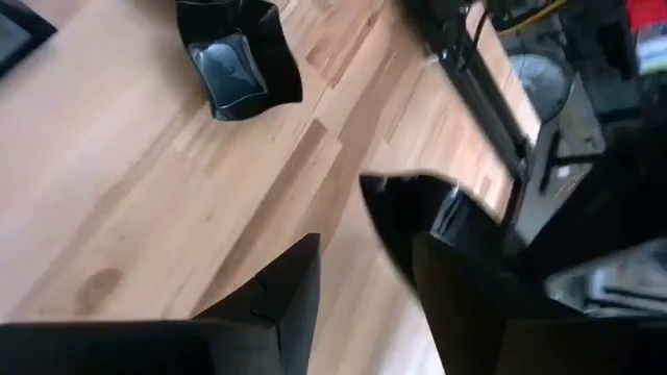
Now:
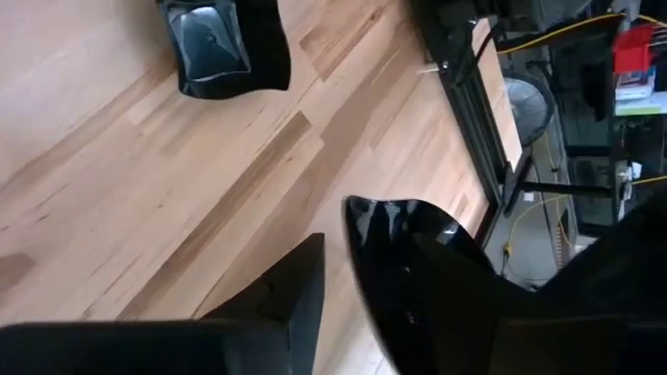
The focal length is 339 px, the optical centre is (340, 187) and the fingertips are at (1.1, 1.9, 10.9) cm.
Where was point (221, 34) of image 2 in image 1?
[236, 66]
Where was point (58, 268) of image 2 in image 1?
[139, 277]
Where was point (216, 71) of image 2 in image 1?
[238, 96]
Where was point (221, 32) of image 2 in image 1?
[235, 64]
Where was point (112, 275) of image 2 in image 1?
[180, 279]
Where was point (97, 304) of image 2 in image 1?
[172, 305]
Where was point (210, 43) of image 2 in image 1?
[229, 73]
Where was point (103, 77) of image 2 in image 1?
[151, 116]
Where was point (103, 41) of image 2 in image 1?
[147, 88]
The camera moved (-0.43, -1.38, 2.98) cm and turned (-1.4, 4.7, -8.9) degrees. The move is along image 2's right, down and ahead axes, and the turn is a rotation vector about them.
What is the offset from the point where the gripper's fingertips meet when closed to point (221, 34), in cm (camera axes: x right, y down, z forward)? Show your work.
Match in image 1: (236, 66)
Lens distortion: small
With the camera's turn undone = (236, 66) rotated by (1.4, -4.7, 8.9) degrees = (225, 36)
Parallax in x = 225 - 221 = 4 px, too small to triangulate
Estimated depth ≈ 23.2 cm
Right of the camera = (x - centre x) × depth / focal length = (221 - 340) × 23.2 / 339 = -8.1 cm
Down from the camera = (y - centre y) × depth / focal length = (34 - 187) × 23.2 / 339 = -10.5 cm
From the fingertips = (right, down, depth) - fingertips = (-8.1, -10.5, 23.2) - (1.1, 1.9, 10.9) = (-9.2, -12.4, 12.3) cm
Would closing now pinch that exact spot? no
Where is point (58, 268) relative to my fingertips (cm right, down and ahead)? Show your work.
Match in image 1: (139, 277)
Lens distortion: small
With the camera's turn undone = (139, 277) rotated by (1.4, -4.7, 8.9) degrees = (89, 237)
Parallax in x = 89 - 58 = 31 px
Pixels from centre = 89 - 340 = -251 px
Depth = (focal length × move right - pixels from centre × move ahead) / parallax = (339 × (-0.43) - (-251) × 2.98) / 31 = (-145.77 - (-747.98)) / 31 = 602.21 / 31 = 19.4 cm
Right of the camera ≈ -16.4 cm
Down from the camera ≈ 4.7 cm
From the fingertips = (right, down, depth) - fingertips = (-16.4, 4.7, 19.4) - (1.1, 1.9, 10.9) = (-17.5, 2.8, 8.5) cm
Would closing now pinch that exact spot? no
